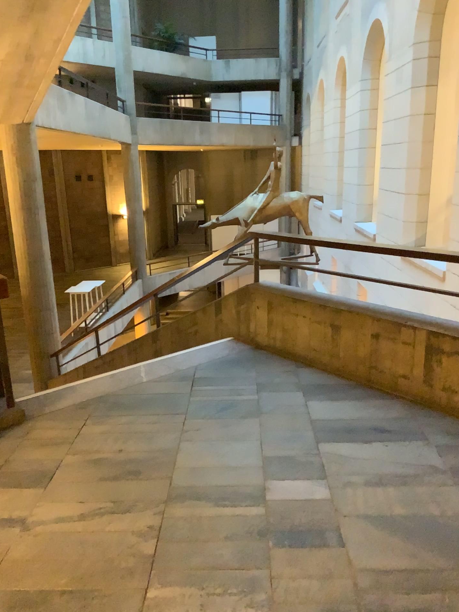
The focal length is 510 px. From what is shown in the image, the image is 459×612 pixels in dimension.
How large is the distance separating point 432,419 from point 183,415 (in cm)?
147

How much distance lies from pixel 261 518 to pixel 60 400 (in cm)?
172

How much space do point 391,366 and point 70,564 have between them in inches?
87.9

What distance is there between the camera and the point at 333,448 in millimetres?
2741

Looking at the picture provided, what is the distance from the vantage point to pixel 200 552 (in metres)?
2.04

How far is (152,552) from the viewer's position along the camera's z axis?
6.70 feet

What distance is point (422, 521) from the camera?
7.10ft

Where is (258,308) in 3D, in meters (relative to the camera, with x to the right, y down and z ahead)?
(0.24, 0.02, 4.25)

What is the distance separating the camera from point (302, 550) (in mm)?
2036

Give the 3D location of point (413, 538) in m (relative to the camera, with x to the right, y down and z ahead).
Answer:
(0.74, 0.93, 2.07)

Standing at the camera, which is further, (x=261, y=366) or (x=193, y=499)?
(x=261, y=366)

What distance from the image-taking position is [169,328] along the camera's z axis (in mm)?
4928

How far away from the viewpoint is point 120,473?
2578mm

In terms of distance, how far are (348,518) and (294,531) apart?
0.24m

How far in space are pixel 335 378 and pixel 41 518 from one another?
7.11ft

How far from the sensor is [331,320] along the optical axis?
372cm

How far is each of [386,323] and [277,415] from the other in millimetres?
929

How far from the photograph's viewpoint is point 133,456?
8.94 ft

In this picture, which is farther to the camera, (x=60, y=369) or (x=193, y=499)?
(x=60, y=369)

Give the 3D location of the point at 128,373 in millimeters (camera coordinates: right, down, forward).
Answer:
(-750, 504, 3806)
